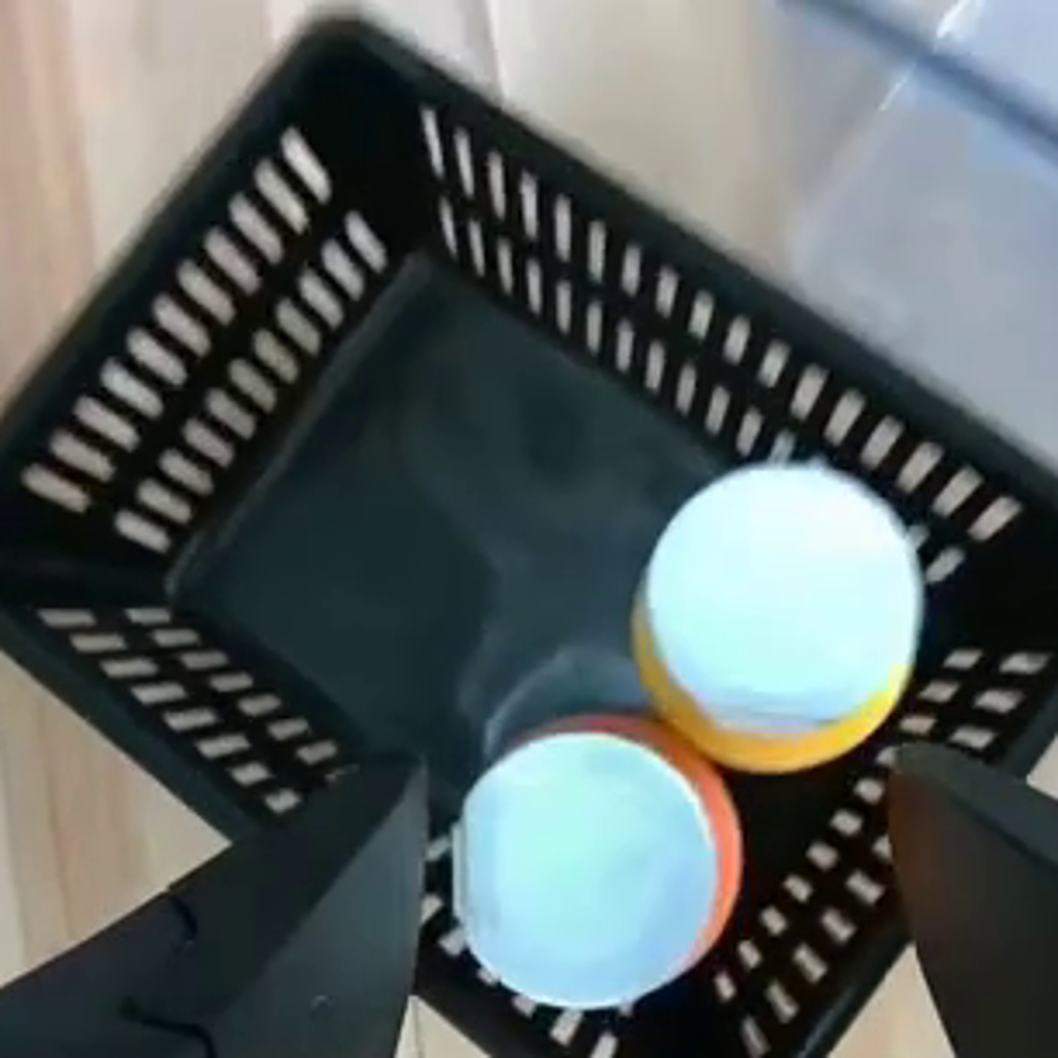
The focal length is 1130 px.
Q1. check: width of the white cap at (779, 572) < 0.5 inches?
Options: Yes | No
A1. No

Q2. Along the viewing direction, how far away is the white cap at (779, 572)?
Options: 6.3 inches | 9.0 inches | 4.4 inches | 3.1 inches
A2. 4.4 inches

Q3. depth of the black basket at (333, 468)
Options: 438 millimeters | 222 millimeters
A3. 222 millimeters

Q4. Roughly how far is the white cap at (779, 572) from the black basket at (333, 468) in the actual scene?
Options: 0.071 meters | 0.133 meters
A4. 0.133 meters

